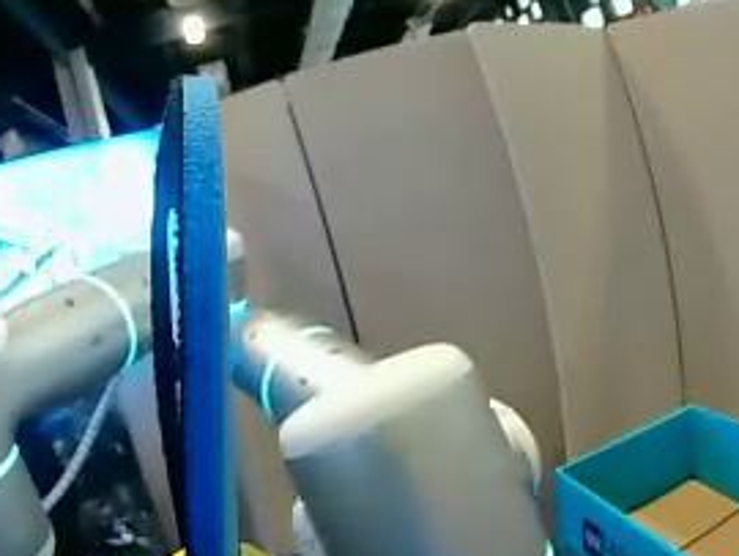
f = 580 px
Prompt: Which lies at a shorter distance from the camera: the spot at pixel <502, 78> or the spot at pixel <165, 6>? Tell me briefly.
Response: Looks like the spot at pixel <502, 78>.

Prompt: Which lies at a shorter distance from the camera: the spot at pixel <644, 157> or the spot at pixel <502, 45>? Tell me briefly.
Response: Looks like the spot at pixel <502, 45>.

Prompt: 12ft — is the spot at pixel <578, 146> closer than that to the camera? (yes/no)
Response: yes

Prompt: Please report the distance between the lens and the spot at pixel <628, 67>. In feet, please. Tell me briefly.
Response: About 7.1ft.

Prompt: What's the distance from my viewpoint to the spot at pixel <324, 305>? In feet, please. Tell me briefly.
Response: It's roughly 6.5ft from the lens.

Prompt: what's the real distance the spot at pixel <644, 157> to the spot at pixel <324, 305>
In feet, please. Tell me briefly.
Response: The distance is about 4.9ft.

